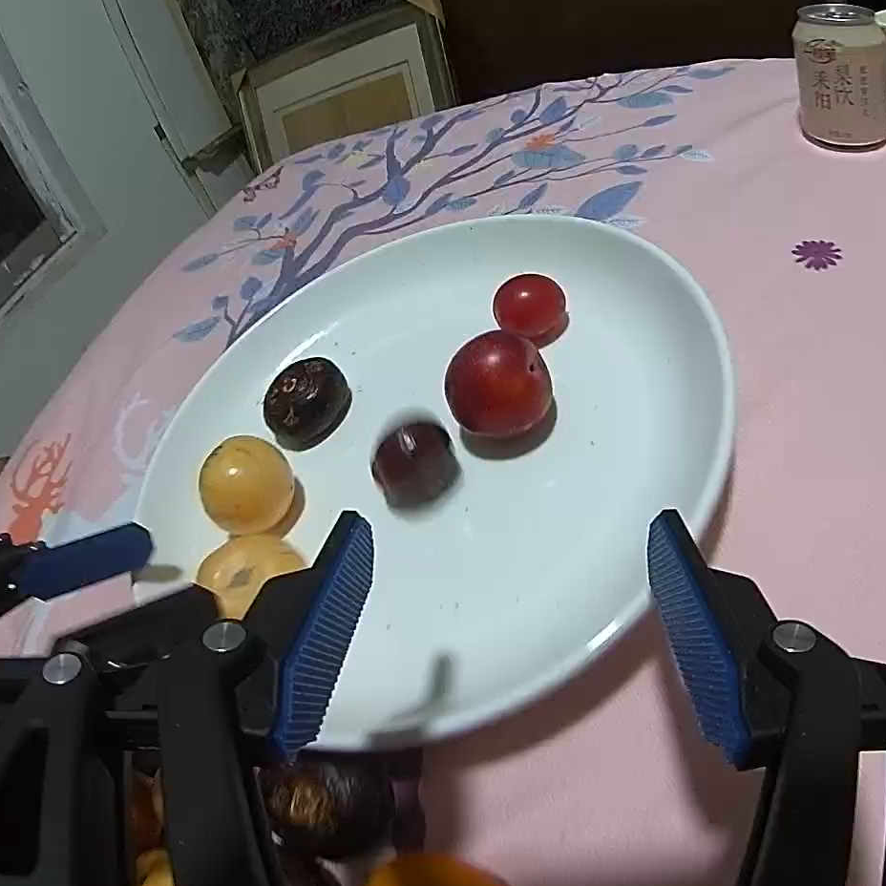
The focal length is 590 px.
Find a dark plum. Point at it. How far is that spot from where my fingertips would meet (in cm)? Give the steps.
Where the fingertips would meet: at (519, 536), depth ~ 12.9 cm
Dark plum: at (412, 463), depth ~ 20.2 cm
Ahead = object depth - fingertip depth = 20.2 - 12.9 = 7.3 cm
Right of the fingertips ~ -3.6 cm
Down from the fingertips ~ -0.5 cm
Distance = sqrt(ahead**2 + right**2 + down**2) = sqrt(7.3**2 + (-3.6)**2 + (-0.5)**2) = 8.2 cm
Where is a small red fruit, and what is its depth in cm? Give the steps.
Position in the image: (529, 308)
Edges: (497, 288), (566, 324)
Size in the image = sqrt((566 - 497)**2 + (324 - 288)**2) = 78 px
True size ~ 3.4 cm
Distance from the camera = focal length * true size / size in the image = 590 * 3.4 / 78 = 25.7 cm
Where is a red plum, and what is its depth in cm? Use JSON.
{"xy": [498, 383], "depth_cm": 20.5}
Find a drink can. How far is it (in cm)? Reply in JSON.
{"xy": [842, 75], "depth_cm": 28.9}
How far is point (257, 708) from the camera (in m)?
0.064
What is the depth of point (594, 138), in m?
0.420
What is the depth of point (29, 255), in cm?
103.1
